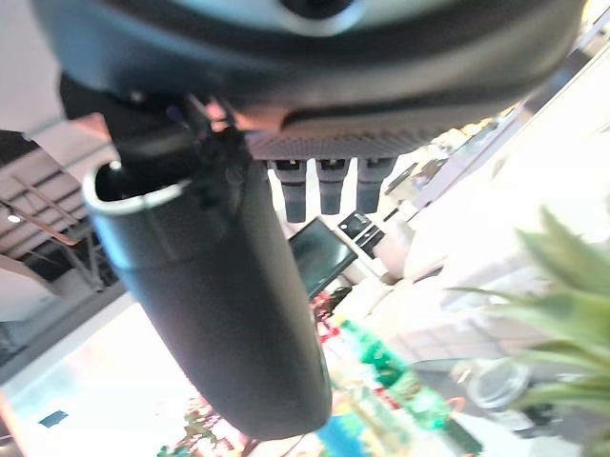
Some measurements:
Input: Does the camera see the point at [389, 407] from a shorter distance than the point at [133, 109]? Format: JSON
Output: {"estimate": false}
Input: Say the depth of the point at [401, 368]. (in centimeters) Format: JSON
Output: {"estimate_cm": 43.0}
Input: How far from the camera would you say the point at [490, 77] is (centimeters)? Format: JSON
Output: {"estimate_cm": 4.6}
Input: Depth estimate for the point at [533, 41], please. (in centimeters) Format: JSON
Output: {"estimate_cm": 4.3}
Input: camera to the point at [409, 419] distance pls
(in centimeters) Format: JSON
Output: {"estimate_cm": 45.3}
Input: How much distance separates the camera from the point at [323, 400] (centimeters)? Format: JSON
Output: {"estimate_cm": 10.5}
